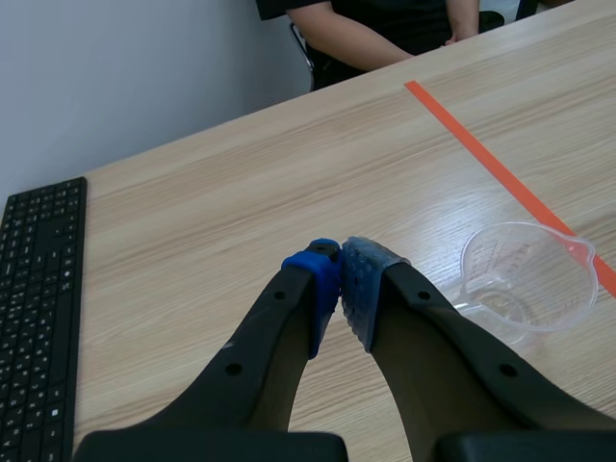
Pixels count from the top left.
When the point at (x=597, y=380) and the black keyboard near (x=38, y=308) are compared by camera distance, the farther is the black keyboard near (x=38, y=308).
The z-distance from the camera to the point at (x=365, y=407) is 0.325 m.
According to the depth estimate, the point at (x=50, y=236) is 0.502 m from the camera.
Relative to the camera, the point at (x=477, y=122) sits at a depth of 0.516 m.
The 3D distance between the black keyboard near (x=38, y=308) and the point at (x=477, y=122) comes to 0.599 m.
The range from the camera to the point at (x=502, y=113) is 0.520 m.
